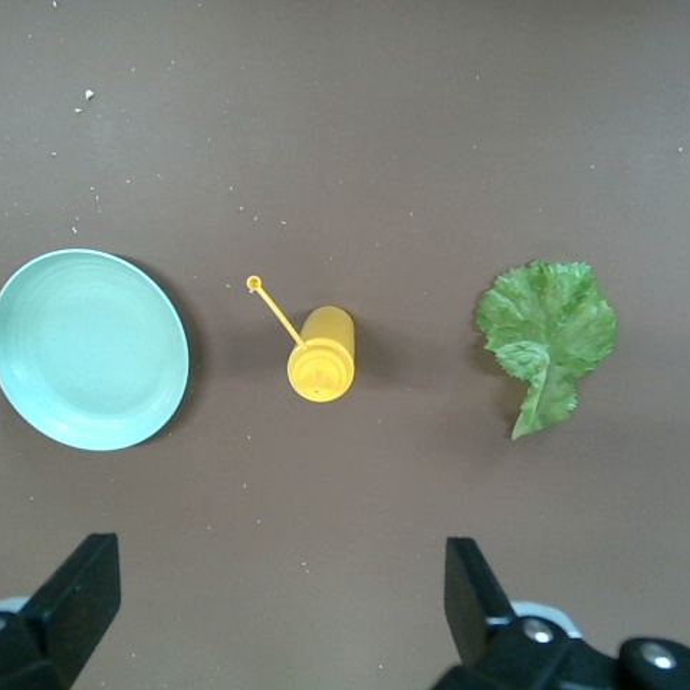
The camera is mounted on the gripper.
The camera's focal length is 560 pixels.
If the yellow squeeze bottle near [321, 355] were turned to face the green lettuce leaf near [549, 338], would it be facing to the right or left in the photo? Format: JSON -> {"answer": "right"}
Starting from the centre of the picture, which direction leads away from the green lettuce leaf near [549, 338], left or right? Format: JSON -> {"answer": "left"}
